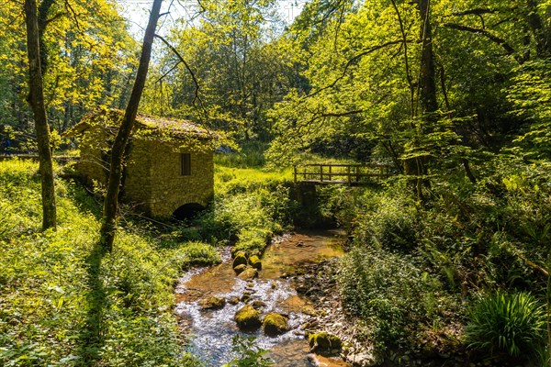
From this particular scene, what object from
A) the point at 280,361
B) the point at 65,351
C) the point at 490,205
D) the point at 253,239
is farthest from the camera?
the point at 253,239

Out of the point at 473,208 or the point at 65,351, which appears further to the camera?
the point at 473,208

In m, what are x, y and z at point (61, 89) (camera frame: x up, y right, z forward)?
(3.03, -6.88, 9.80)

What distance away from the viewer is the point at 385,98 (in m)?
12.6

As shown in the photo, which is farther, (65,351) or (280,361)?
(280,361)

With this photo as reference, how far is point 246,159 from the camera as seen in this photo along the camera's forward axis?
1054 inches

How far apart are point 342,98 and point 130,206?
1054 cm

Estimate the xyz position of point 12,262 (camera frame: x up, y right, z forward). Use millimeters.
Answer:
(-1372, -4546, 5254)

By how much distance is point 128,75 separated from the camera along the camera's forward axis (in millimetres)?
11039

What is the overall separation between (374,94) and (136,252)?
10.8 meters

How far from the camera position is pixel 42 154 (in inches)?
280

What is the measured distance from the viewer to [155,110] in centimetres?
969

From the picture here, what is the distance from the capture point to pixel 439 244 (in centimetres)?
766

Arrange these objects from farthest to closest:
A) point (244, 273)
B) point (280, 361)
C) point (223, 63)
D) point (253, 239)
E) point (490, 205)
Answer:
point (223, 63)
point (253, 239)
point (244, 273)
point (490, 205)
point (280, 361)

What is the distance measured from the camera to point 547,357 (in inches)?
166

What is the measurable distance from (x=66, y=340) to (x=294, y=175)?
629 inches

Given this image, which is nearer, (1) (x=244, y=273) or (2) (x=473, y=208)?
(2) (x=473, y=208)

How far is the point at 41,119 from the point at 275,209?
12.0 meters

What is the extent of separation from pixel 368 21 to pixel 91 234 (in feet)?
38.0

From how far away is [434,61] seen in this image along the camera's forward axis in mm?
9594

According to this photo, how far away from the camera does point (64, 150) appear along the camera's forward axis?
1161 inches

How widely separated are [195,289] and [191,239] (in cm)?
412

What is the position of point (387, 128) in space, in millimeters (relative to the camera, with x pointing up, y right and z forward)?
(2427, 4997, 13508)
